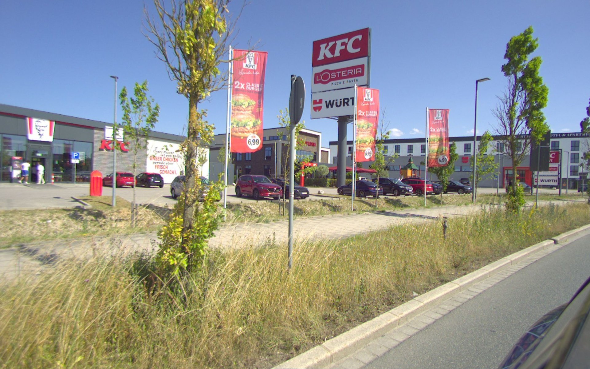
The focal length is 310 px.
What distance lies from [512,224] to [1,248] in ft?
36.7

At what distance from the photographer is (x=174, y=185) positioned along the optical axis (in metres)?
19.3

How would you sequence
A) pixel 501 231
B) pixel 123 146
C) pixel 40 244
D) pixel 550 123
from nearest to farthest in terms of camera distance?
1. pixel 40 244
2. pixel 501 231
3. pixel 550 123
4. pixel 123 146

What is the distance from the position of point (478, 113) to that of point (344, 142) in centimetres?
2349

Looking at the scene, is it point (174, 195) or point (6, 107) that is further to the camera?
point (6, 107)

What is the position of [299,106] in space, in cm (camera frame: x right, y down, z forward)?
(10, -93, 396)

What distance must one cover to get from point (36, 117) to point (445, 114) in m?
34.1

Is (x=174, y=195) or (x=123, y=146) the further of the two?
(x=123, y=146)

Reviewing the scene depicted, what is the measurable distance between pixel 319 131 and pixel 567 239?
49.9 metres

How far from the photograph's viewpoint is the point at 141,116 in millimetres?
11206

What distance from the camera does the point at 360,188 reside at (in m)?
26.1

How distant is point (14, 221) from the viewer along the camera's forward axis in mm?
11134

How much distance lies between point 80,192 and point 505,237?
2397cm

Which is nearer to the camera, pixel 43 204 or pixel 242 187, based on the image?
pixel 43 204

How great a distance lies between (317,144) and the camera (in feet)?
187

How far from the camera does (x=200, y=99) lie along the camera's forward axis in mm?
3448

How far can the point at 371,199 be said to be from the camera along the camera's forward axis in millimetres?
24460

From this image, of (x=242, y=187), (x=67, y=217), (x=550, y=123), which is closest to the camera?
(x=550, y=123)

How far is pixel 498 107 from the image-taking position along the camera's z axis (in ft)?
33.9

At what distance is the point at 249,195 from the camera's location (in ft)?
77.7

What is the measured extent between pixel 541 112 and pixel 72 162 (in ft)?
112

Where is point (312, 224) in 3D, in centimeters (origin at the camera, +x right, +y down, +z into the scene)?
(65, 125, 908)

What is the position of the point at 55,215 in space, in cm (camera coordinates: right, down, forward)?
(-942, 131, 1219)
